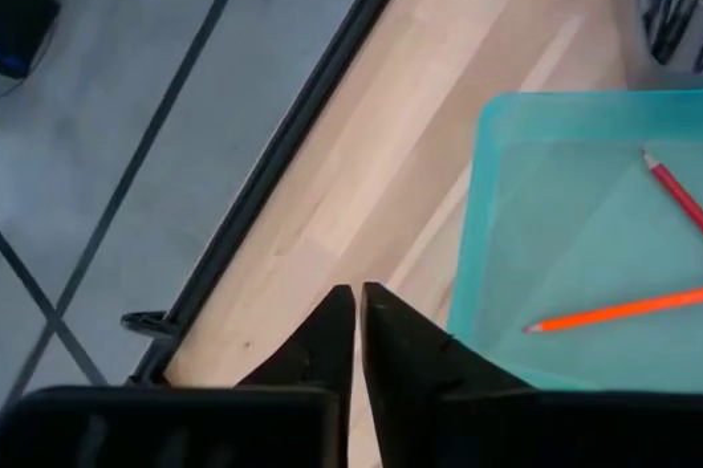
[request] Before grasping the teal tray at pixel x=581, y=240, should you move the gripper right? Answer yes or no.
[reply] Yes.
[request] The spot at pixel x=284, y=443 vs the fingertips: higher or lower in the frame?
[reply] Lower.
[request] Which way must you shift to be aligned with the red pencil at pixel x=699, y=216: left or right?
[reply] right
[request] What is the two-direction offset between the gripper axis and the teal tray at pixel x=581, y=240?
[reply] Right: 7.1 inches and down: 2.1 inches.
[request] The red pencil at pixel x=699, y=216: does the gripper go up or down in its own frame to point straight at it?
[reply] Down.
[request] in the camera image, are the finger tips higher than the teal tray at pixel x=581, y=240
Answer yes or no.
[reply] No.
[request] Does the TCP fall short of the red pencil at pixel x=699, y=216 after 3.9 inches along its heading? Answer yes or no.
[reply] Yes.
